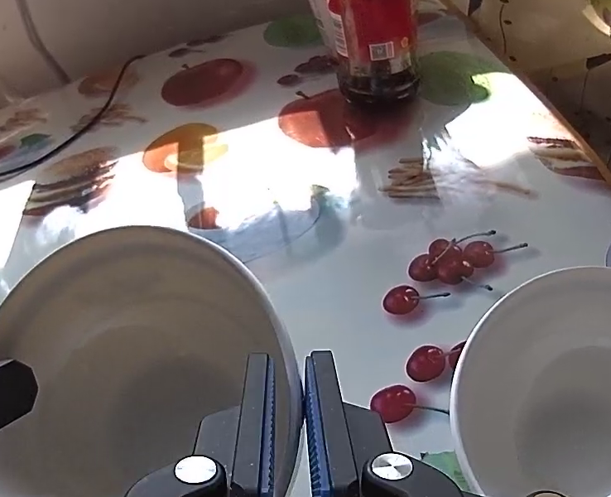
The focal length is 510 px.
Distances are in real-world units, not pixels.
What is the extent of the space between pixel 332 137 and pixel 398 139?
48mm

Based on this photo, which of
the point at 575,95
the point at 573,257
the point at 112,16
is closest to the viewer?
the point at 573,257

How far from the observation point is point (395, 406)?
21.9cm

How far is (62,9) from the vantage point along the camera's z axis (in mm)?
512

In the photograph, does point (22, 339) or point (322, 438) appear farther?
point (22, 339)

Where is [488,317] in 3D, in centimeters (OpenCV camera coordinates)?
(6.5, 2.5, 17.2)

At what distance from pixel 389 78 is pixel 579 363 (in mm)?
245

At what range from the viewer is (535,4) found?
0.41 meters

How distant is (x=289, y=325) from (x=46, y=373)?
13.1cm

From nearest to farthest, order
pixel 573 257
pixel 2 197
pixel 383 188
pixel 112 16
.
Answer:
1. pixel 573 257
2. pixel 383 188
3. pixel 2 197
4. pixel 112 16

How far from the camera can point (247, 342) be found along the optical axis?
143 mm

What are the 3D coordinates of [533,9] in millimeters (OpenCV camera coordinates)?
(224, -228, 419)

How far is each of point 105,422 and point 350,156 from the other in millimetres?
242

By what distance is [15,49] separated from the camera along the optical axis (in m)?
0.54

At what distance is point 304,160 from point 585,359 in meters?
0.23

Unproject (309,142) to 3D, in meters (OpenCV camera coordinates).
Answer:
(0.003, -0.075, 0.359)

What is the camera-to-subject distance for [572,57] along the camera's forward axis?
42.4cm

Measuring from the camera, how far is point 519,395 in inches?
7.04

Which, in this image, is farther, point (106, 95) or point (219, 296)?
point (106, 95)

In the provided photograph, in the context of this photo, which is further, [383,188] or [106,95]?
[106,95]

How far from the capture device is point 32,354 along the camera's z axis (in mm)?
154

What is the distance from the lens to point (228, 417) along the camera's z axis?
96mm

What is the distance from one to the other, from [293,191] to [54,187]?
0.21m
